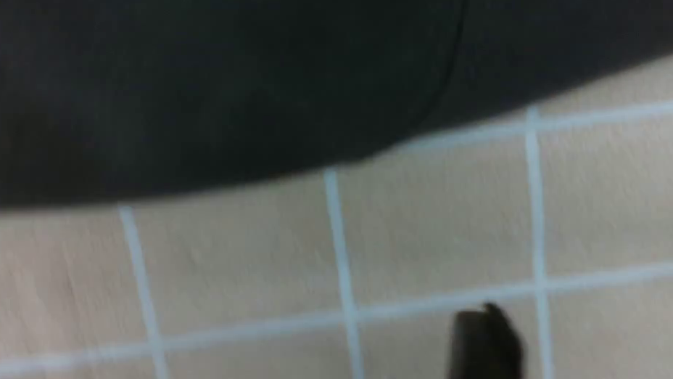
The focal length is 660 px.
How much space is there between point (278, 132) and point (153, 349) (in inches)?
2.30

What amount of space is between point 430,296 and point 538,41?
0.198 feet

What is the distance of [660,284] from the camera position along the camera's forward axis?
5.94 inches

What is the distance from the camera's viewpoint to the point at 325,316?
15.1 centimetres

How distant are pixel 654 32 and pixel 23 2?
0.415 feet

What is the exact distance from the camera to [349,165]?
141mm

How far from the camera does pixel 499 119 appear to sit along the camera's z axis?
5.50 inches

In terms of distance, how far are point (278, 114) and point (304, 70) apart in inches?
0.41

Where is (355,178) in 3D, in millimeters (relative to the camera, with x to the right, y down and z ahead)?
(4, -2, 142)

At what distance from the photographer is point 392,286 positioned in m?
0.149

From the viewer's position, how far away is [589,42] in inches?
5.28

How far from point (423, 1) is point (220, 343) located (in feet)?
0.288

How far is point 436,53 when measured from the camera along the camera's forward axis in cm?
13.4

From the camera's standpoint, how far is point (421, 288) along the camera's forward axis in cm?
15.0

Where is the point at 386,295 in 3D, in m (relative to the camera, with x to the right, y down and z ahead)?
(0.011, 0.024, 0.150)

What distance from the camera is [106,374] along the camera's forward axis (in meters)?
0.153

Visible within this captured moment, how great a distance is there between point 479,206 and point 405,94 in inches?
1.21

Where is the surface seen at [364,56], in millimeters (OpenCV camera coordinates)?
(6, -27, 134)
